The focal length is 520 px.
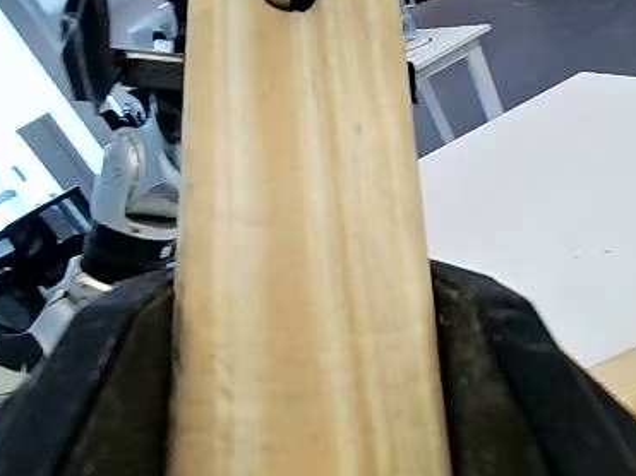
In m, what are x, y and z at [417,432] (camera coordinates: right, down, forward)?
(0.014, 0.027, 0.072)

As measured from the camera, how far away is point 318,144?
8.3 centimetres

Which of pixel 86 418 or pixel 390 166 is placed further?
pixel 390 166

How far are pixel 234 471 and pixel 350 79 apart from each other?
0.061 meters

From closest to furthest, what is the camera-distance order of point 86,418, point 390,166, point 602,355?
point 86,418, point 390,166, point 602,355

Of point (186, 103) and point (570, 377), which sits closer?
point (570, 377)

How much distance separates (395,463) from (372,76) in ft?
0.194

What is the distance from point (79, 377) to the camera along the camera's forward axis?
0.063 m

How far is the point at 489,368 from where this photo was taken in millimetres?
67

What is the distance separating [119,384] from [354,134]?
50 millimetres

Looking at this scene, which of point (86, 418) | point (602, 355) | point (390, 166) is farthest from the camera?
point (602, 355)

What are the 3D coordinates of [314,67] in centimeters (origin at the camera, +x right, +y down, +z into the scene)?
(-0.1, -2.8, 8.5)

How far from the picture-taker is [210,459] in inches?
2.82

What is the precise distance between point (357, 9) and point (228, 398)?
0.066 metres

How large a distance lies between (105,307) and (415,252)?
0.152ft

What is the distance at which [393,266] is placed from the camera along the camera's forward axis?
0.257 ft

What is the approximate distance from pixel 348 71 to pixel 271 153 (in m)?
0.019

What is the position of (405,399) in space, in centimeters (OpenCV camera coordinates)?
(1.2, 2.3, 7.3)

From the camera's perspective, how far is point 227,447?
2.81 inches

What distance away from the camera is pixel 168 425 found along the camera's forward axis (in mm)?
75

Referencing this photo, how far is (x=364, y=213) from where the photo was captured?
80 millimetres

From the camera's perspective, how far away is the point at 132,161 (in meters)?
0.322

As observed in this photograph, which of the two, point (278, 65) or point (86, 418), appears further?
point (278, 65)
